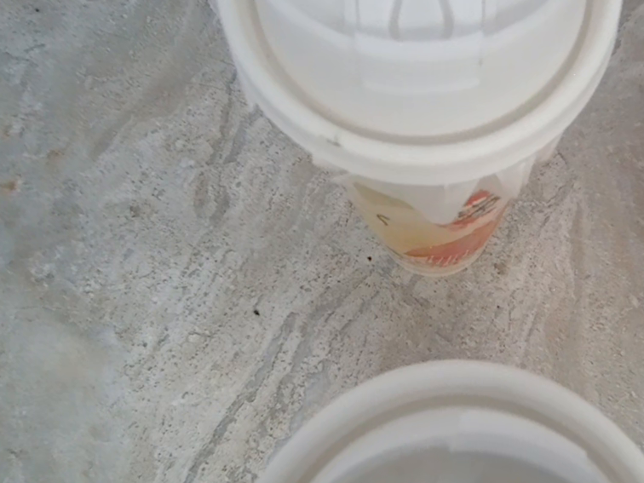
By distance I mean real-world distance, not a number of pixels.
<question>What distance is there between the spot at x=504, y=149 and the spot at x=109, y=289? No need to be exact.</question>
<answer>about 9 inches</answer>
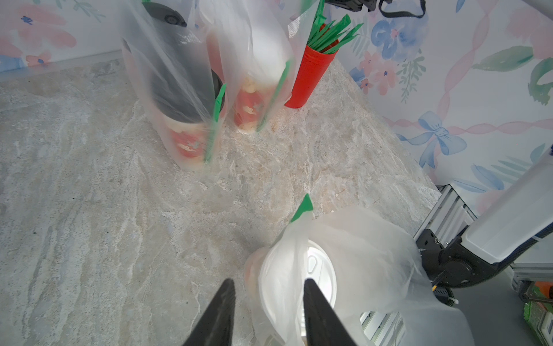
<question>What distance is there between the spot at x=457, y=298 and the spot at x=83, y=330? No need to be exact.</question>
<answer>about 30 inches</answer>
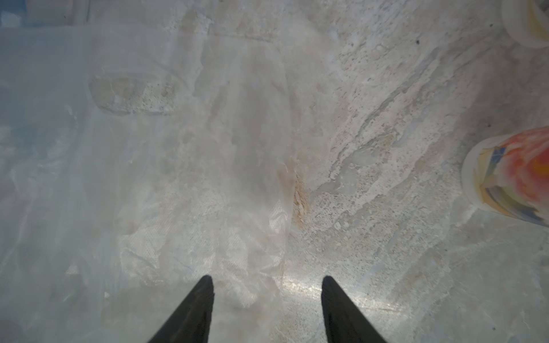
<question>What distance is there between the spot at x=406, y=213 and the spot at x=408, y=150? No need to be exact.</question>
<answer>about 2 inches</answer>
